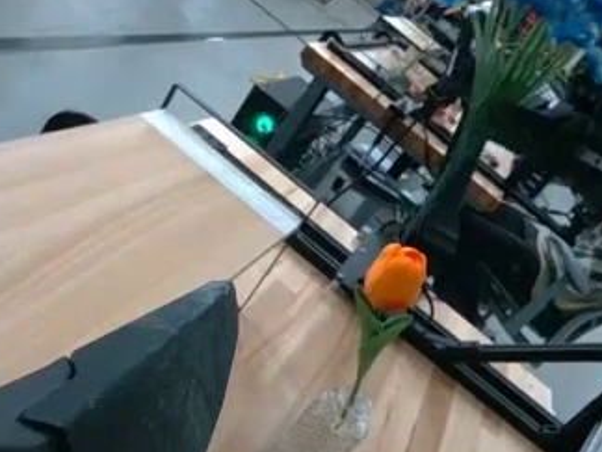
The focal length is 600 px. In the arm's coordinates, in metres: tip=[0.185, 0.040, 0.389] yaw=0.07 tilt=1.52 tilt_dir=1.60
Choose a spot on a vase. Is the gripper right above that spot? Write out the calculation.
Vase: pixel (326, 432)
Where the gripper would land: below the image
Error right in the image ≈ 0.127 m
Error up in the image ≈ 0.296 m
Image right, in the arm's axes = (cos(yaw), sin(yaw)) = (cos(0.07), sin(0.07)) = (0.998, 0.070)
Image up, in the arm's axes = (-sin(yaw), cos(yaw)) = (-0.070, 0.998)
Move = error right * image right + error up * image up = 0.127 * (0.998, 0.070) + 0.296 * (-0.070, 0.998) = (0.106, 0.304) m
Goal = tip + move = (0.185, 0.040) + (0.106, 0.304) = (0.291, 0.344) m
Distance to move = sqrt(0.106^2 + 0.304^2) = 0.322 m
Lined up (within 0.02 m)? 0.322 >= 0.02, so no
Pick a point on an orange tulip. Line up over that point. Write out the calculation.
Orange tulip: pixel (396, 274)
Where the gripper would land: below the image
Error right in the image ≈ 0.064 m
Error up in the image ≈ 0.231 m
Image right, in the arm's axes = (cos(yaw), sin(yaw)) = (cos(0.07), sin(0.07)) = (0.998, 0.070)
Image up, in the arm's axes = (-sin(yaw), cos(yaw)) = (-0.070, 0.998)
Move = error right * image right + error up * image up = 0.064 * (0.998, 0.070) + 0.231 * (-0.070, 0.998) = (0.048, 0.235) m
Goal = tip + move = (0.185, 0.040) + (0.048, 0.235) = (0.233, 0.275) m
Distance to move = sqrt(0.048^2 + 0.235^2) = 0.240 m
Lined up already (within 0.02 m)? 0.240 >= 0.02, so no
